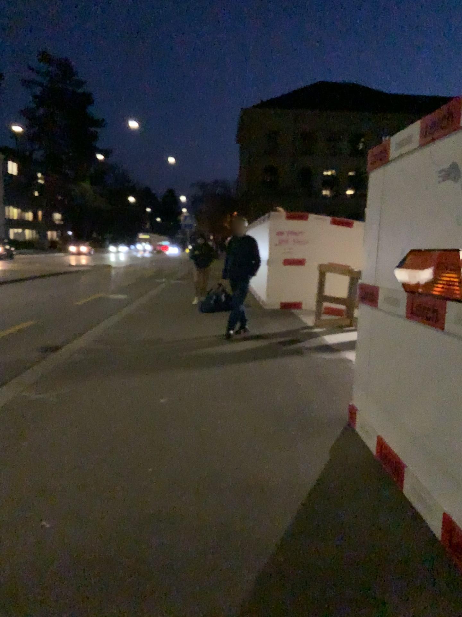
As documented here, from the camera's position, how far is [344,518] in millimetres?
2629

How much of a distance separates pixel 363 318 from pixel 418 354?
92cm

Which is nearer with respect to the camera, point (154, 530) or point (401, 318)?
point (154, 530)

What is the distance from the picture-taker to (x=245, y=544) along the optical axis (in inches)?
93.3

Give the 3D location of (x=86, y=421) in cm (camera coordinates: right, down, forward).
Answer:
(-109, 92, 395)

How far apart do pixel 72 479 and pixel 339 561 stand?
157 centimetres

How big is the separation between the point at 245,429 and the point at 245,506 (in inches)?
45.5

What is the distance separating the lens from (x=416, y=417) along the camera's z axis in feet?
9.20

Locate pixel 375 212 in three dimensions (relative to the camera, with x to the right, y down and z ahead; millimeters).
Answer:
(982, -604, 3496)

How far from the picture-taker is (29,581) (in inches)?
82.4

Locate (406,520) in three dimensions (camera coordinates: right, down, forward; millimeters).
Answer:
(890, 1101, 2607)

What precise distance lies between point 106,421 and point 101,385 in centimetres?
105

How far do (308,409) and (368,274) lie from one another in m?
1.36

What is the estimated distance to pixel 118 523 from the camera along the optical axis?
2529 mm

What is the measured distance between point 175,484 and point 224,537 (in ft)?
1.97

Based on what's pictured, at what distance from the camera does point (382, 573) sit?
2203 mm

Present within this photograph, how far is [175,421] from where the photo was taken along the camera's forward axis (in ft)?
13.1

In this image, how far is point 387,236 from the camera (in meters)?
3.47

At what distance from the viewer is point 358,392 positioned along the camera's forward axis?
12.2 ft
